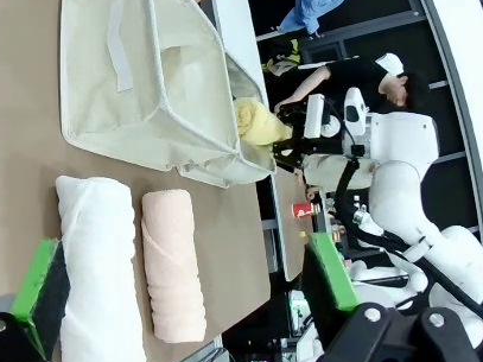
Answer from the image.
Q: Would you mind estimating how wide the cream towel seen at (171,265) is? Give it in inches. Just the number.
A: 2.9
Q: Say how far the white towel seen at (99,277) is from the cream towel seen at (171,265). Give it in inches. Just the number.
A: 7.2
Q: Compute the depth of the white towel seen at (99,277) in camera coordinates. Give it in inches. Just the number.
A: 15.3
